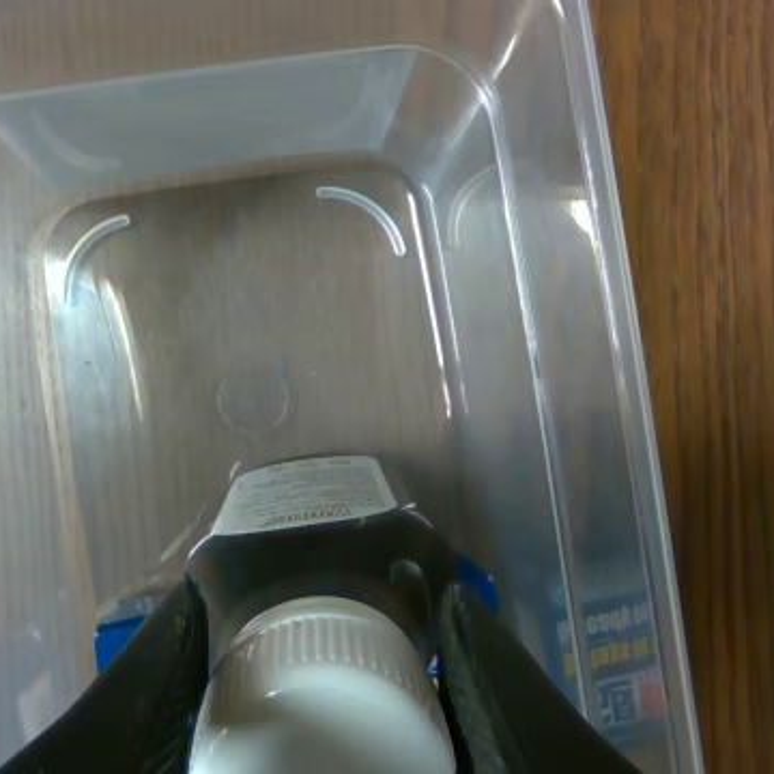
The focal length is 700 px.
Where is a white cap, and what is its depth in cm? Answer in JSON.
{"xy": [321, 701], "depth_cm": 7.2}
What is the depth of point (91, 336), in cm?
20.2
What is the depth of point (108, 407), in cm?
20.3
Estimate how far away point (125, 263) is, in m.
0.203
